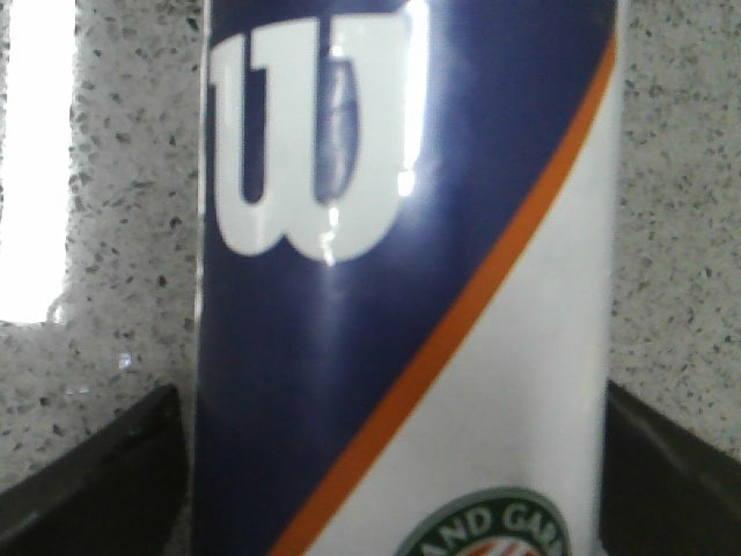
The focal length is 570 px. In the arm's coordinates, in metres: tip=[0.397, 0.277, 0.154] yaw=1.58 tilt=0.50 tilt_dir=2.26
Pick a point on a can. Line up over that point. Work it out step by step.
Can: at (410, 155)
Going straight down, the gripper lands at: (381, 421)
Offset right in the image ≈ -0.014 m (measured in the arm's xy plane; from this camera angle, the point appears right of the landing spot)
Offset up in the image ≈ 0.047 m
Image right, in the arm's axes = (cos(yaw), sin(yaw)) = (cos(1.58), sin(1.58)) = (-0.009, 1.000)
Image up, in the arm's axes = (-sin(yaw), cos(yaw)) = (-1.000, -0.009)
Move = offset right × image right + offset up × image up = -0.014 × (-0.009, 1.000) + 0.047 × (-1.000, -0.009) = (-0.047, -0.014) m
Goal = tip + move = (0.397, 0.277) + (-0.047, -0.014) = (0.350, 0.263) m
Length of the move = √((-0.047)² + (-0.014)²) = 0.049 m
Lined up to begin with (within 0.02 m)? 0.049 ≥ 0.02, so no
